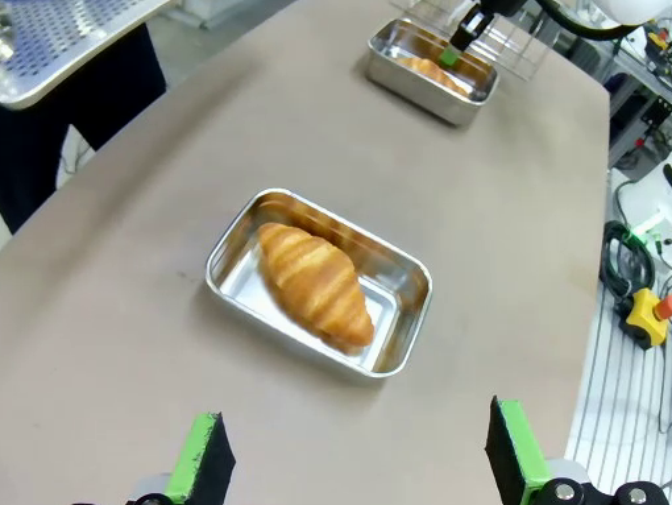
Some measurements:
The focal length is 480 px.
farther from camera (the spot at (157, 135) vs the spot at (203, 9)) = spot at (203, 9)
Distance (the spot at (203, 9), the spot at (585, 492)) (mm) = 2410
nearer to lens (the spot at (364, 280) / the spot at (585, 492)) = spot at (585, 492)
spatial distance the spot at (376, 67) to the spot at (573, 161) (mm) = 357
